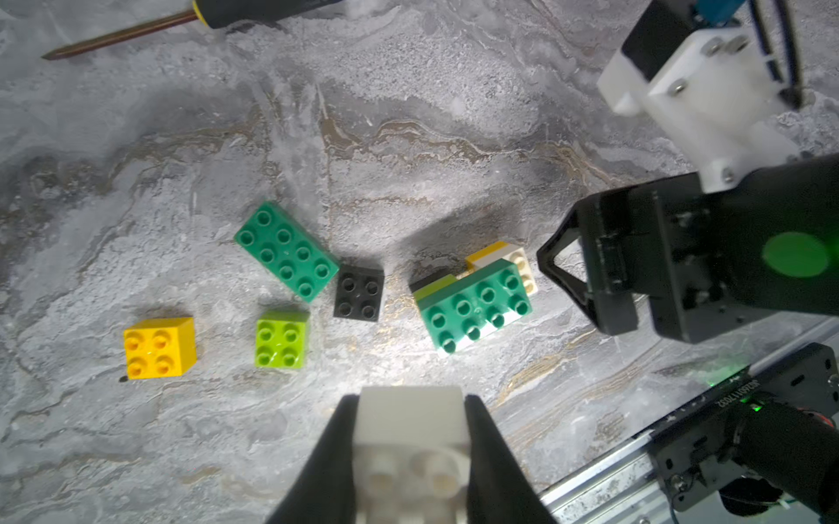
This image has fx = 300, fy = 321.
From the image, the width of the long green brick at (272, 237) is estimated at 1.3 in.
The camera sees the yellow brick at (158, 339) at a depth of 7.5 in.
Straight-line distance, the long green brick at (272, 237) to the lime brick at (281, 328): 2.3 in.
